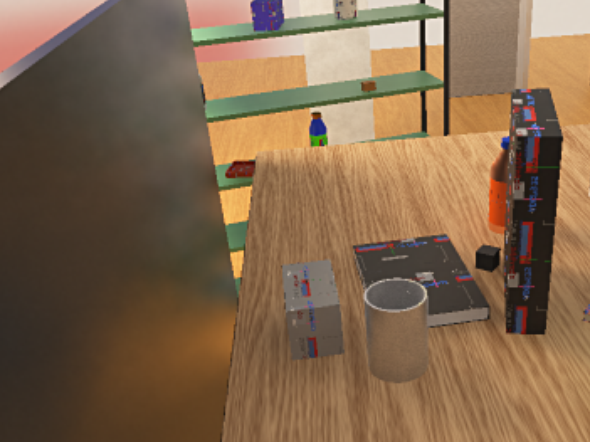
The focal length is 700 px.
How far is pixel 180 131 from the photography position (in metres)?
1.377

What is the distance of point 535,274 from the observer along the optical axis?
2.959 feet

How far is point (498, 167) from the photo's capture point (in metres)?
1.185

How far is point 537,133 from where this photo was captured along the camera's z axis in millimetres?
833

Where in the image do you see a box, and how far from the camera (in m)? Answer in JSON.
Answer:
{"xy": [313, 310], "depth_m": 0.920}

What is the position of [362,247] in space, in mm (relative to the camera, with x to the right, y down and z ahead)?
(114, 45, 1182)

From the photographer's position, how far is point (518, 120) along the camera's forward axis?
884 millimetres

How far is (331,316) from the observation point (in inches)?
36.47

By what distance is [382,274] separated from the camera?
109.3 centimetres

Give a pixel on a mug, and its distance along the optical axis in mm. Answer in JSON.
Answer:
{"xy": [397, 330], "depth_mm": 848}

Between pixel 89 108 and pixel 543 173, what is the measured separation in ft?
1.772

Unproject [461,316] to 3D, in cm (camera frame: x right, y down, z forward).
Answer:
(23.9, 13.7, 98.5)

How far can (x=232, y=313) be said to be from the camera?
1.799 meters
